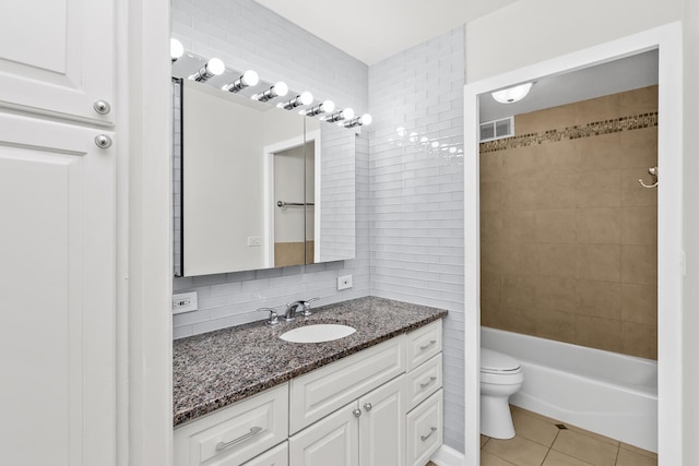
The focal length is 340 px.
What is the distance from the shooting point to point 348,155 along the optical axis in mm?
2219

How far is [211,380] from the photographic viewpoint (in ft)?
3.53

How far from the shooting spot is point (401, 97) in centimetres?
221

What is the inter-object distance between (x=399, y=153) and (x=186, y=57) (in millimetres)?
1293

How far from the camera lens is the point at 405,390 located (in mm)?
1709

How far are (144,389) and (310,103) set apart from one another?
1.62 m

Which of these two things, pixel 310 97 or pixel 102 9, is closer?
pixel 102 9

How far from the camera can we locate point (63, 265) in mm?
638

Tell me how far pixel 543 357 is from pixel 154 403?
10.4 ft

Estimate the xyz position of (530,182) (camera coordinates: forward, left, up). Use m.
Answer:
(3.14, -1.66, 0.46)

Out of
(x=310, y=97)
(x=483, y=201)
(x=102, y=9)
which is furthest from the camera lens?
(x=483, y=201)

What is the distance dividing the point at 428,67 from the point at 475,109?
0.43 metres

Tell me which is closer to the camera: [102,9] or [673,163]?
[102,9]

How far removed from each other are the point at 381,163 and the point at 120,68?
1770mm

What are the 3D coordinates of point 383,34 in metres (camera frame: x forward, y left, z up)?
(2.02, -0.20, 1.17)

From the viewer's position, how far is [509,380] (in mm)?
2236

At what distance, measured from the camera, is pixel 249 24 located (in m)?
1.70

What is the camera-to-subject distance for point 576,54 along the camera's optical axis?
61.9 inches

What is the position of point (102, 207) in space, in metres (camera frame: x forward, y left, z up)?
(0.68, 0.49, 0.05)

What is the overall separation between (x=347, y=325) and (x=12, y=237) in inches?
54.0

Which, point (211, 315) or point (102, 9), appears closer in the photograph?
point (102, 9)

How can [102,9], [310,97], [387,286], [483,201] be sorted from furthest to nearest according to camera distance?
[483,201]
[387,286]
[310,97]
[102,9]

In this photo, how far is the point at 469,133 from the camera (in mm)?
1901
